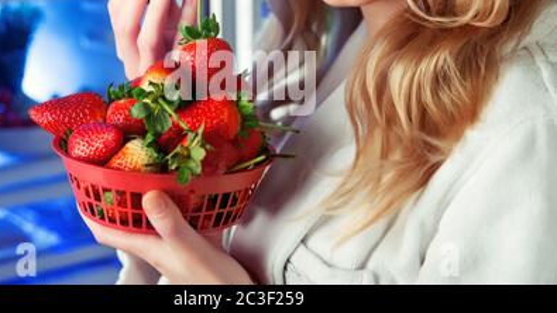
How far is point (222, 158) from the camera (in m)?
0.837
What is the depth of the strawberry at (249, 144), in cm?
86.6
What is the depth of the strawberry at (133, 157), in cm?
82.7
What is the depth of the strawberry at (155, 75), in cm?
85.6
